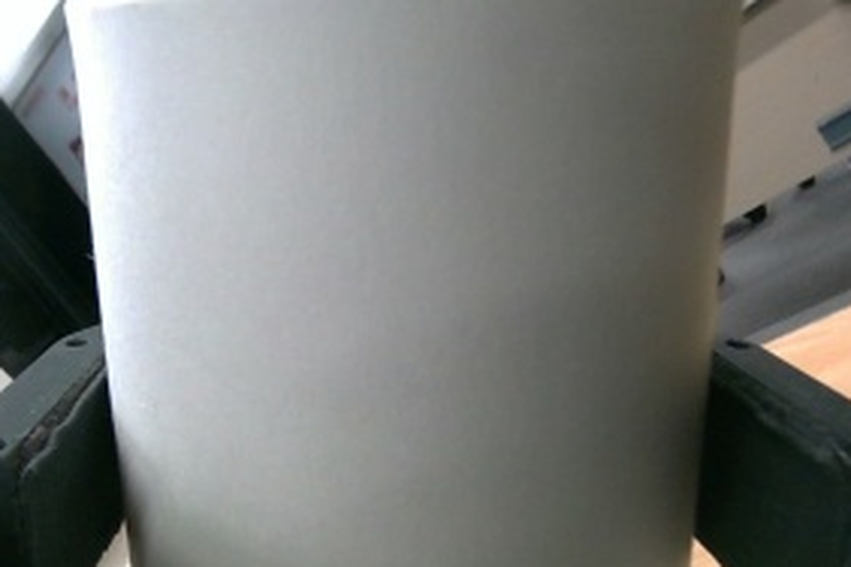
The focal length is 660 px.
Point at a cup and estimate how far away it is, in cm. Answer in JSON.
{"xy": [411, 327], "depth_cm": 5.4}
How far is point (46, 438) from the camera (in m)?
0.068
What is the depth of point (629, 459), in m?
0.063
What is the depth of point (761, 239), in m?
1.868
